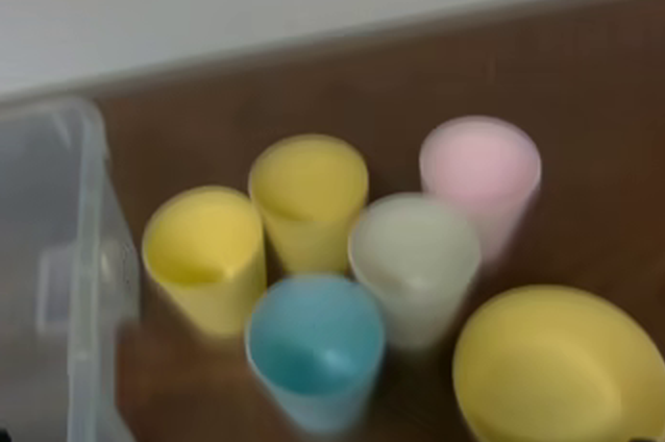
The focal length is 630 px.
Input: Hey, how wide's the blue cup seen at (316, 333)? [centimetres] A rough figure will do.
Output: Around 7 centimetres across.
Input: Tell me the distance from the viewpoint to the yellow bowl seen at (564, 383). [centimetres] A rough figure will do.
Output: Close to 39 centimetres.
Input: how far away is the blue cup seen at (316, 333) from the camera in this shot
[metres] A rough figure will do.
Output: Roughly 0.38 metres.
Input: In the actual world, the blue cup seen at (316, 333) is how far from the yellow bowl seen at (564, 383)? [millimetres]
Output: They're about 162 millimetres apart.
